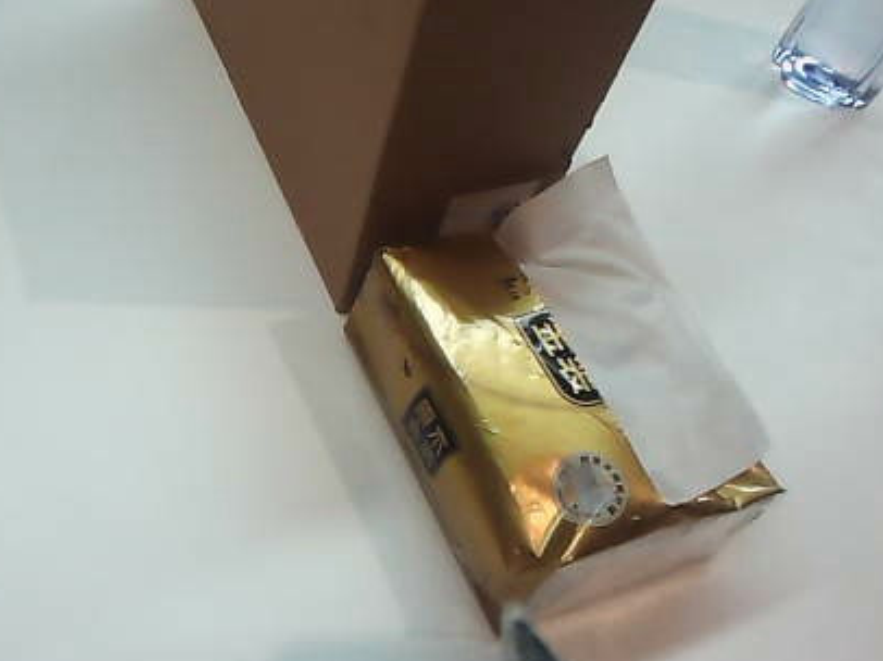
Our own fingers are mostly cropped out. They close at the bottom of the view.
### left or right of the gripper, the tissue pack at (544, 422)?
right

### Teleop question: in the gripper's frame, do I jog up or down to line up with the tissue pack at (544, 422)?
down

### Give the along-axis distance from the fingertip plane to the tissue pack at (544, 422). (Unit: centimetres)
approximately 20.1 centimetres

